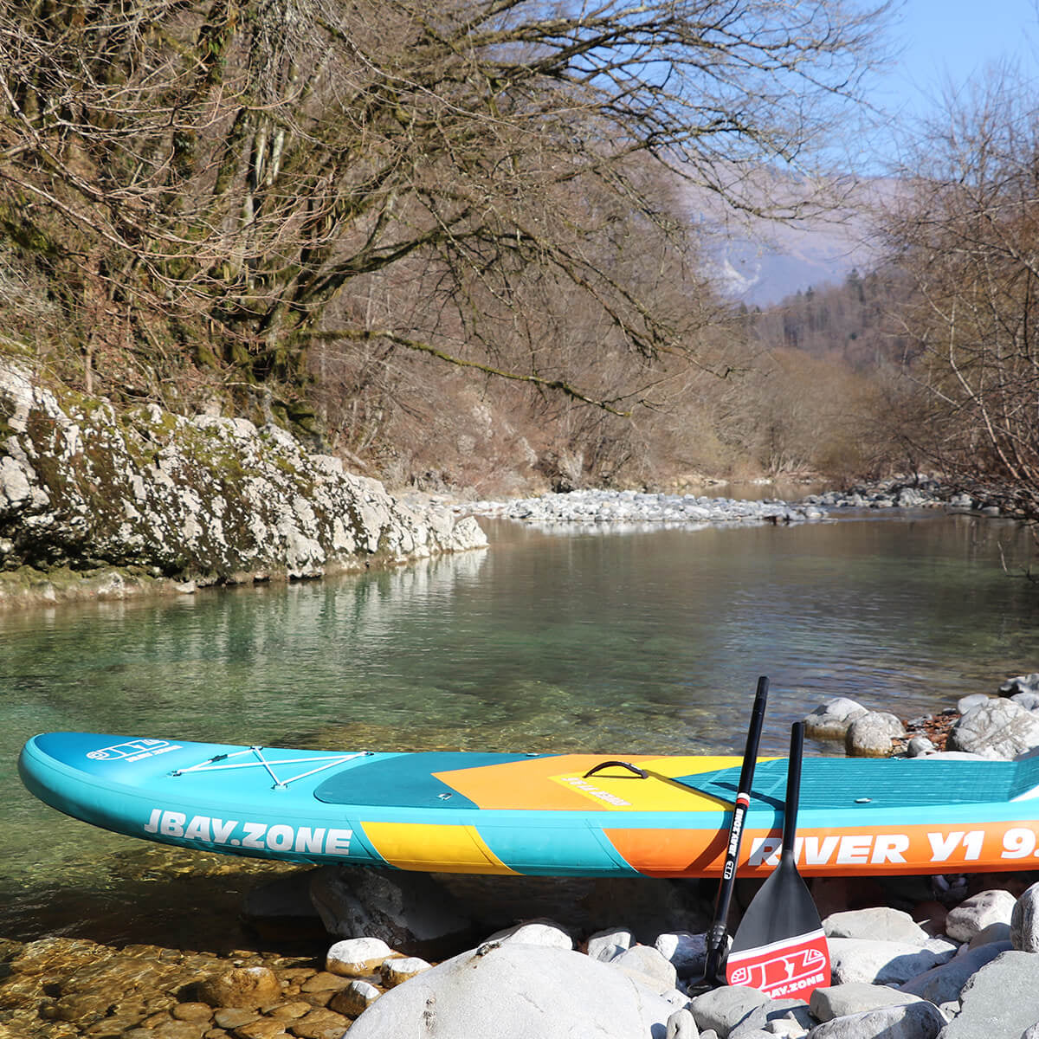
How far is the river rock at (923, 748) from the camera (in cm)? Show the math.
Endpoints: (907, 747), (936, 747)
True size ≈ 13.5 cm
Apparent size = 936 - 907 = 29 px
Focal length ≈ 990 px
Depth = focal length · true size / apparent size = 990 · 13.5 / 29 = 460.9 cm
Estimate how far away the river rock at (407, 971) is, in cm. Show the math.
Endpoints: (381, 984), (426, 961)
True size ≈ 13.7 cm
Apparent size = √((426 - 381)² + (984 - 961)²) = 51 px
Depth = focal length · true size / apparent size = 990 · 13.7 / 51 = 265.9 cm
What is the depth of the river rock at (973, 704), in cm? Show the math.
Endpoints: (956, 712), (987, 695)
True size ≈ 19.2 cm
Apparent size = √((987 - 956)² + (712 - 695)²) = 35 px
Depth = focal length · true size / apparent size = 990 · 19.2 / 35 = 543.1 cm
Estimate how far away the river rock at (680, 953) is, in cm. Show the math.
Endpoints: (654, 946), (706, 946)
True size ≈ 14.8 cm
Apparent size = 706 - 654 = 52 px
Depth = focal length · true size / apparent size = 990 · 14.8 / 52 = 281.8 cm
